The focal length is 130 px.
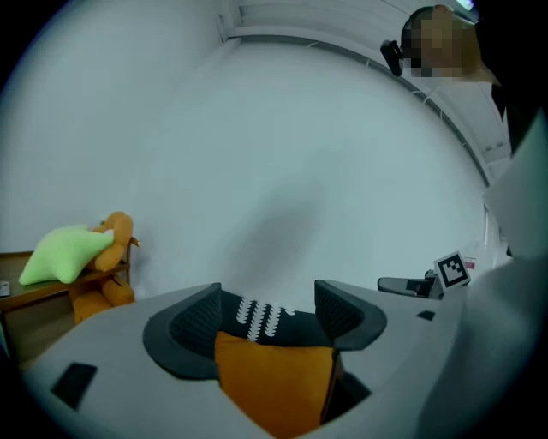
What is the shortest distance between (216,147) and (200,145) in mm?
94

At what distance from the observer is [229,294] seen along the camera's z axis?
0.52 meters

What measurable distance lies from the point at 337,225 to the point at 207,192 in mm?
606

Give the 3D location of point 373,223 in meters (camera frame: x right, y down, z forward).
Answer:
(0.502, 0.014, 0.531)

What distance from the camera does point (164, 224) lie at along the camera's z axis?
1.814 ft

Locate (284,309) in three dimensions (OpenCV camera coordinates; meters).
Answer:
(0.064, 0.401, 0.510)

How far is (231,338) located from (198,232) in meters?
0.48

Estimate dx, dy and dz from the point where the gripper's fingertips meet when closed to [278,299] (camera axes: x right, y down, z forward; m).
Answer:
(0.029, 0.304, 0.418)

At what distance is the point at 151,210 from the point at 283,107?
906 millimetres

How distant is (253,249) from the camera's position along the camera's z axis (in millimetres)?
539

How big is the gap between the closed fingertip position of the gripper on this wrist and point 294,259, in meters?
0.45

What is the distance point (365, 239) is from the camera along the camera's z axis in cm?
52.9

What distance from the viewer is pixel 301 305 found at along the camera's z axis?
20.64 inches

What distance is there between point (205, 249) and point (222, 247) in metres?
0.09

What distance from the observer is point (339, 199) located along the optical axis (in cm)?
54.0

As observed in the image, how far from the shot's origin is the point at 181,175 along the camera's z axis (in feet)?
1.84

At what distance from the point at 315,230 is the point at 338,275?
24.2 centimetres

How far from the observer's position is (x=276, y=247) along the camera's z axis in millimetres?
537

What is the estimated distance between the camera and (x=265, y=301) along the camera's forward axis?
529 mm

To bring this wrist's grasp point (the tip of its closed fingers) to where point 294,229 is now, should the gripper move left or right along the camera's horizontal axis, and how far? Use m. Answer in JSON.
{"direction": "right", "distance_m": 0.095}

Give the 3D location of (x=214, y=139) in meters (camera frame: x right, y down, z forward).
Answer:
(-0.284, -0.412, 0.564)

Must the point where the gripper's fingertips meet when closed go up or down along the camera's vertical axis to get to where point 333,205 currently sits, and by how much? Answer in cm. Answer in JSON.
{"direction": "up", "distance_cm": 12.0}
